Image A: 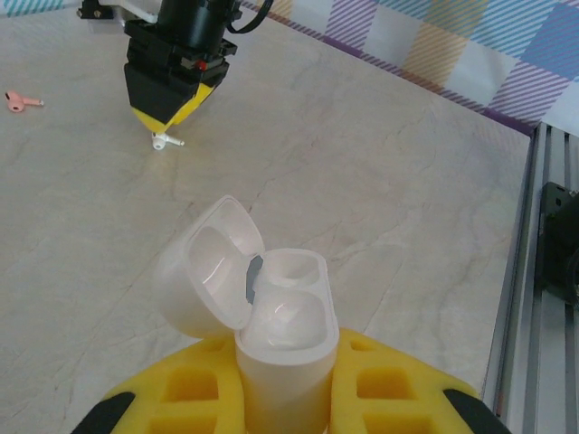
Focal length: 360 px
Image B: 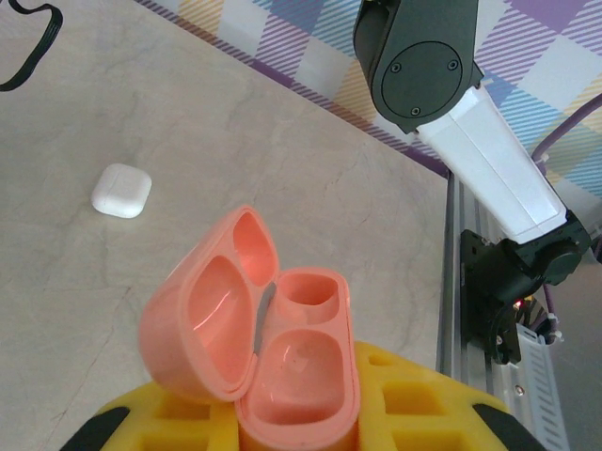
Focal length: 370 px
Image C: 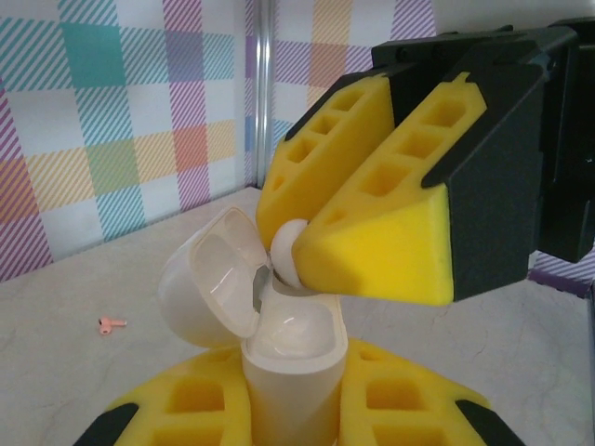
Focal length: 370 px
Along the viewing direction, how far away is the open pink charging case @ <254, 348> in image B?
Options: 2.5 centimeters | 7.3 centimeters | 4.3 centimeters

7.3 centimeters

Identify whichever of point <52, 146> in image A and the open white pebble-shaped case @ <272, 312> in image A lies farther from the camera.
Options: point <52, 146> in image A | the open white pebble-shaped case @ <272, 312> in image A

point <52, 146> in image A

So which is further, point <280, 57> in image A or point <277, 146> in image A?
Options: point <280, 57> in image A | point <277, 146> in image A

point <280, 57> in image A

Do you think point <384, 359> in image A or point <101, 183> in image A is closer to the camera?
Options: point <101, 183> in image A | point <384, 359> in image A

point <384, 359> in image A

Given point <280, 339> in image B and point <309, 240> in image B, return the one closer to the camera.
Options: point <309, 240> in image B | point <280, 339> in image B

point <280, 339> in image B

